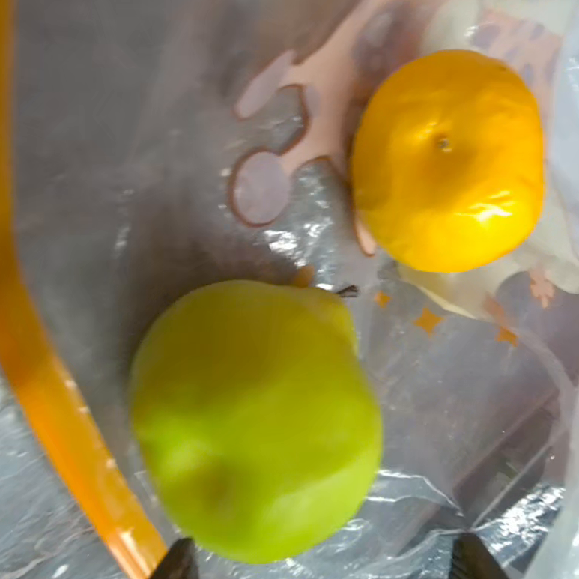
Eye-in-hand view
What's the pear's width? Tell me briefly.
Approximately 0.065 m.
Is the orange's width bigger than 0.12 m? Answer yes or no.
no
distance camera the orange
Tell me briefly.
I'd say 0.175 m.
